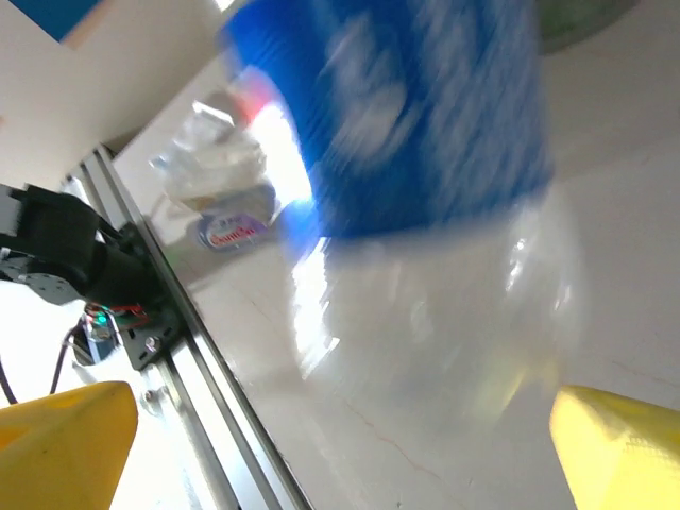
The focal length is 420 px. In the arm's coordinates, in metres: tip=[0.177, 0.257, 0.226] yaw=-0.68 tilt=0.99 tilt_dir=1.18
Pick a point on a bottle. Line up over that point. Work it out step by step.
Bottle: pixel (438, 294)
Spot straight below the gripper: (475, 444)
Offset right in the image: about -0.014 m
Offset up in the image: about 0.106 m
Image right, in the arm's axes = (cos(yaw), sin(yaw)) = (cos(-0.68), sin(-0.68)) = (0.778, -0.629)
Image up, in the arm's axes = (-sin(yaw), cos(yaw)) = (0.629, 0.778)
Move = offset right * image right + offset up * image up = -0.014 * (0.778, -0.629) + 0.106 * (0.629, 0.778) = (0.056, 0.091) m
Goal = tip + move = (0.177, 0.257) + (0.056, 0.091) = (0.233, 0.348) m
Length of the move = sqrt(0.056^2 + 0.091^2) = 0.107 m
Lined up to begin with (within 0.02 m)? 0.107 >= 0.02, so no
